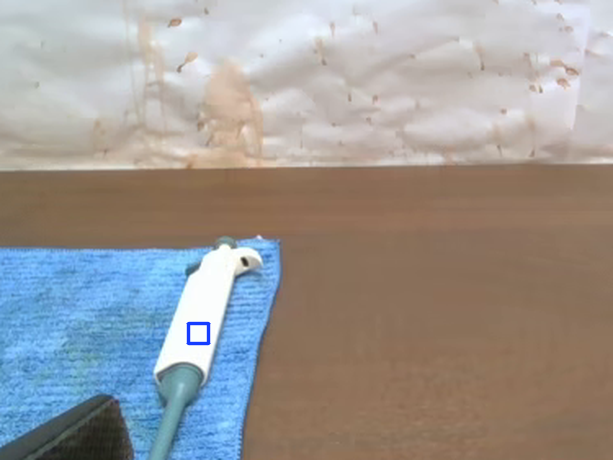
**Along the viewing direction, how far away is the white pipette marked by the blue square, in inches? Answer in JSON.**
{"value_in": 13.2}

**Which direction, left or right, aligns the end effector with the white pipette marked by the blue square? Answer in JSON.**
{"value": "left"}

